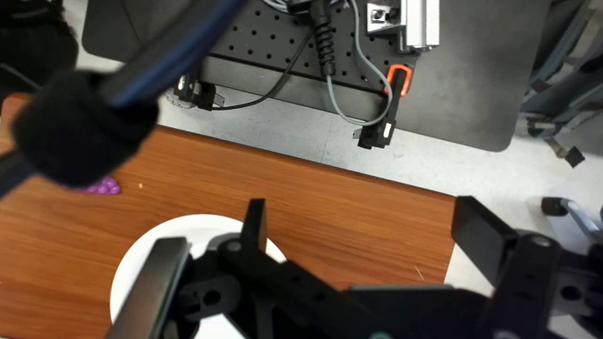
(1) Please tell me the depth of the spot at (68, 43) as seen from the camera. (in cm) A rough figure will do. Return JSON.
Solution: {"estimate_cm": 135}
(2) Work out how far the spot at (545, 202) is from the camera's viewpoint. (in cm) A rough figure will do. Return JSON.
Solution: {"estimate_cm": 123}
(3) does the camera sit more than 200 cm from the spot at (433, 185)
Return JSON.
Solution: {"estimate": false}
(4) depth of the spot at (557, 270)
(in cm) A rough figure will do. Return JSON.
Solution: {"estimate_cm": 10}
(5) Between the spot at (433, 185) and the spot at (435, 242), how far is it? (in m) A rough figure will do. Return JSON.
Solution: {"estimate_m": 0.85}
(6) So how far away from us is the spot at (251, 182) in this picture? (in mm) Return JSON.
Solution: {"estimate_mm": 435}
